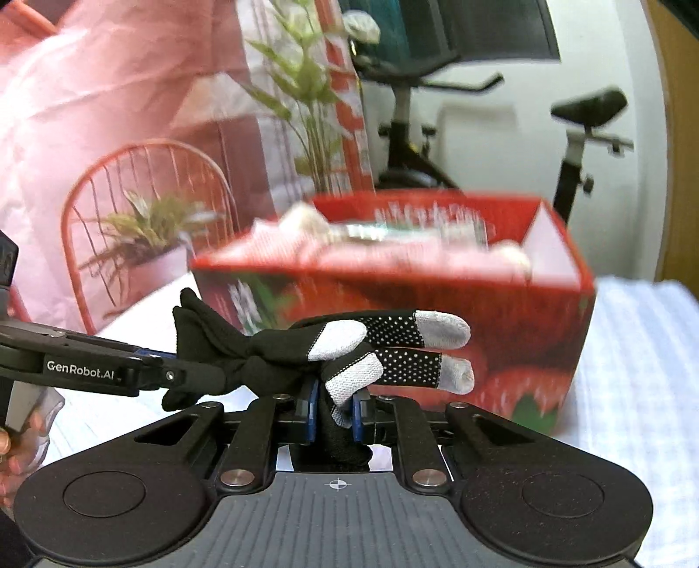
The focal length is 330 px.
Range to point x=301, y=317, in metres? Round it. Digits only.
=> 0.23
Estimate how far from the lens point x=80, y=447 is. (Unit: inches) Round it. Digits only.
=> 9
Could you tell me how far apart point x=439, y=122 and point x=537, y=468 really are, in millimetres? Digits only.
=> 1367
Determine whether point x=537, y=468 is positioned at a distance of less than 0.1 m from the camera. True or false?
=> true
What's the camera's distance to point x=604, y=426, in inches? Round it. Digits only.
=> 7
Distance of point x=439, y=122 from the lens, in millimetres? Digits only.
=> 1116
